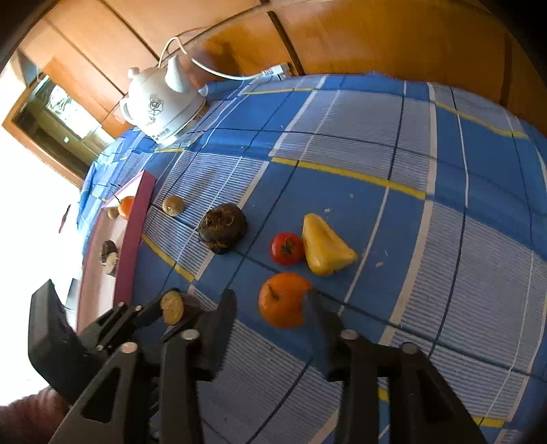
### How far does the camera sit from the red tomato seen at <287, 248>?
The z-distance from the camera to the red tomato seen at <287, 248> is 15.1cm.

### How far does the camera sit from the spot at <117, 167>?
The z-distance from the camera to the spot at <117, 167> is 56.2cm.

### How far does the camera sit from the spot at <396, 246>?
The z-distance from the camera to the spot at <396, 246> is 13.9cm.

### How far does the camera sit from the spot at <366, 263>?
The z-distance from the camera to the spot at <366, 263> is 14.5cm.

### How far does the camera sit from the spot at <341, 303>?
The z-distance from the camera to the spot at <341, 303> is 14.1cm.

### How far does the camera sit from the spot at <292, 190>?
The z-distance from the camera to the spot at <292, 190> is 19.8cm.

